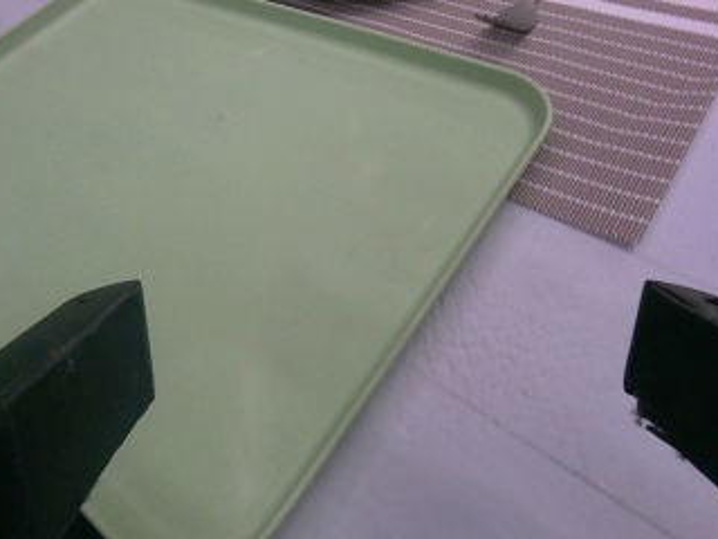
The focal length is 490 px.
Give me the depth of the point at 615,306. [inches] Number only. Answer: 7.5
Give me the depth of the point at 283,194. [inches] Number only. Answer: 9.5
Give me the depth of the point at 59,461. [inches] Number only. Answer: 2.5
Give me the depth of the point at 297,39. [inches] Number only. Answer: 12.1
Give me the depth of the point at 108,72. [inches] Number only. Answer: 12.6
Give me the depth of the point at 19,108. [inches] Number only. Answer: 12.3
